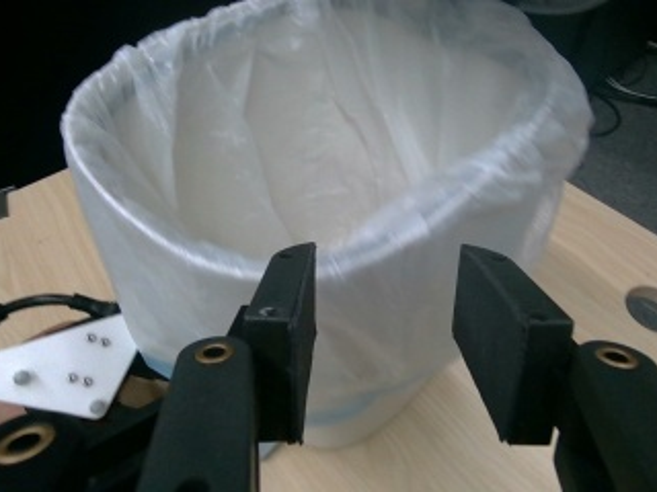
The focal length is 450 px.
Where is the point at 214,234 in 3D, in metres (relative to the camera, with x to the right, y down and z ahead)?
(-0.075, -0.007, 0.296)

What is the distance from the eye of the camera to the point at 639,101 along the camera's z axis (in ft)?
5.606

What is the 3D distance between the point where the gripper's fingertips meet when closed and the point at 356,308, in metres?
0.040

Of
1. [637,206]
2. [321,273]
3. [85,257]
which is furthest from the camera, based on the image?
[637,206]

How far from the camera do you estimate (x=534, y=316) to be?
7.0 centimetres

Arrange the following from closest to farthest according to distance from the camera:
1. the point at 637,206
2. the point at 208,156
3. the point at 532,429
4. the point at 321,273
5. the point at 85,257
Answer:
1. the point at 532,429
2. the point at 321,273
3. the point at 208,156
4. the point at 85,257
5. the point at 637,206

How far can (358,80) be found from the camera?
0.294 metres

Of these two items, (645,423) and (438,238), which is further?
(438,238)

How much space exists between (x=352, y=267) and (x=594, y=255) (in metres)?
0.385

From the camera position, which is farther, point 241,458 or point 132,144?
point 132,144

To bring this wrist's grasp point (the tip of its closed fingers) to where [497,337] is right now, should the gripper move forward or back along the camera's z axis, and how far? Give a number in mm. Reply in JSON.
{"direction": "back", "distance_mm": 33}

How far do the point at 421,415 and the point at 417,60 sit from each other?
25.4cm

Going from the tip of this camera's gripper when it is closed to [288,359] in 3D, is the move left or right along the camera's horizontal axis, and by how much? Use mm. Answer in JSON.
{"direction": "left", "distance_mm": 19}

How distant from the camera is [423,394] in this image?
1.151 feet

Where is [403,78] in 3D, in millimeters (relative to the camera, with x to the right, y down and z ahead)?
(46, -103, 274)

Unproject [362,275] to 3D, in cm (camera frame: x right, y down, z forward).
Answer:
(1.1, 0.9, 13.9)

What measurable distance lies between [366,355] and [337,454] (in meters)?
0.190

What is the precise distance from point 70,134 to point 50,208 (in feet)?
1.269

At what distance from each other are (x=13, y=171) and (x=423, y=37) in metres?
0.994

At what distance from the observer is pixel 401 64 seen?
0.270 metres

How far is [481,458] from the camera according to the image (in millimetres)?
319

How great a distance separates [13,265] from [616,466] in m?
0.538

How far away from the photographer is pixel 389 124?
29.9 cm

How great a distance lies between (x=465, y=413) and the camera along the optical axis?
0.340 meters

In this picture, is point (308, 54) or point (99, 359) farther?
point (308, 54)

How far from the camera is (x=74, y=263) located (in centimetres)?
45.6

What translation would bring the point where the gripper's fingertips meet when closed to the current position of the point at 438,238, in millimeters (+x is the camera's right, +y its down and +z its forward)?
(24, -9, 35)
